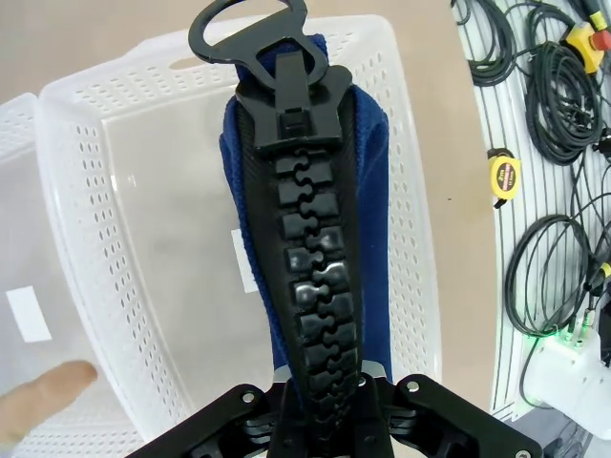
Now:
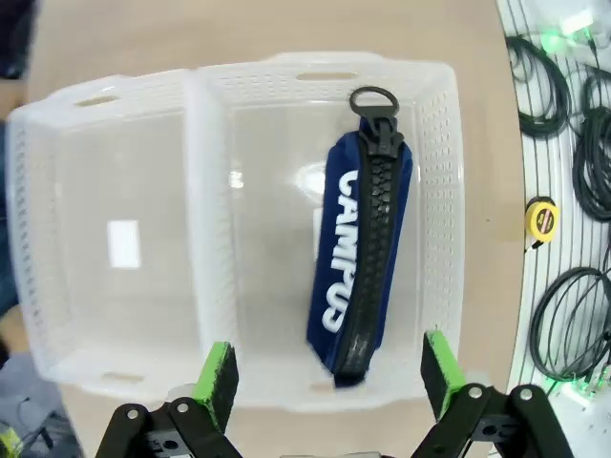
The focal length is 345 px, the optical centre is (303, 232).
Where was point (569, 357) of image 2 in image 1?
[548, 309]
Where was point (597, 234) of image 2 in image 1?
[559, 178]
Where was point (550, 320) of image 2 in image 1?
[524, 277]
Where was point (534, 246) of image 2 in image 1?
[496, 206]
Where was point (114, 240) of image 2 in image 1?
[17, 313]
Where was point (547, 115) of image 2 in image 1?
[491, 58]
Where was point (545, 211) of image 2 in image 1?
[505, 166]
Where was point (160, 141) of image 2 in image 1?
[33, 184]
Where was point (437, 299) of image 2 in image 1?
[407, 311]
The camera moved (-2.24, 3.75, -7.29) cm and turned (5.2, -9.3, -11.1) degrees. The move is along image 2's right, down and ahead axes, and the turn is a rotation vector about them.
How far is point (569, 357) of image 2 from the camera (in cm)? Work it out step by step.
Same point in image 1: (548, 309)
Lens distortion: too large to triangulate
Depth: about 50.2 cm
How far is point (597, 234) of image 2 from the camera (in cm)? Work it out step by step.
Same point in image 1: (559, 178)
Lens distortion: too large to triangulate
Depth: about 47.9 cm
